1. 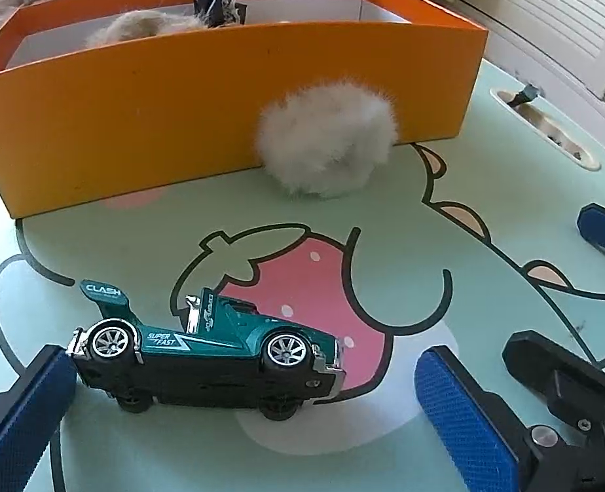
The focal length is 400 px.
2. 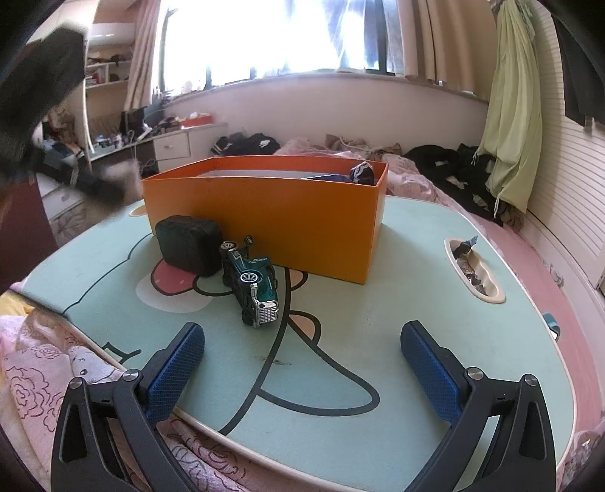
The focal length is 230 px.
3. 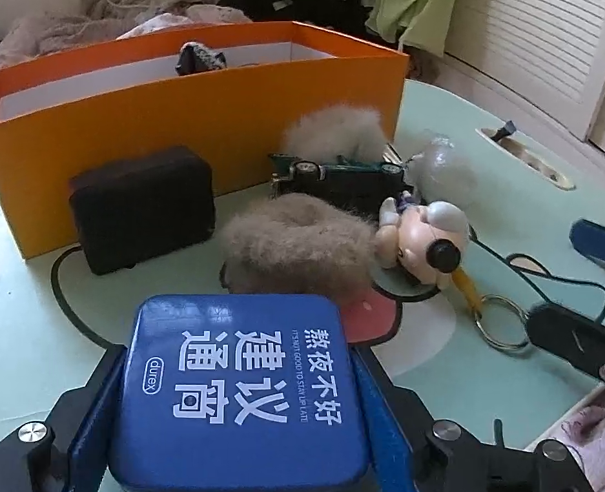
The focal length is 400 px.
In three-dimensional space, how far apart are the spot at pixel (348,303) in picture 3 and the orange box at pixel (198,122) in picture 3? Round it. roughly 0.10 m
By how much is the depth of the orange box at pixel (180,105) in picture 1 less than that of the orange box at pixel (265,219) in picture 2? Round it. 0.03 m
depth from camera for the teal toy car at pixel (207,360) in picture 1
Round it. roughly 0.09 m
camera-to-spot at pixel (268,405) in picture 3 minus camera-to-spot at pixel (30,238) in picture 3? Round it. roughly -0.05 m
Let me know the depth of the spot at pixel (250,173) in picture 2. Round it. roughly 0.29 m
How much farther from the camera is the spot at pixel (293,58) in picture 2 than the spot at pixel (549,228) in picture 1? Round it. 0.92 m
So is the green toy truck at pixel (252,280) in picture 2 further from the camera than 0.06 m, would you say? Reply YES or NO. YES
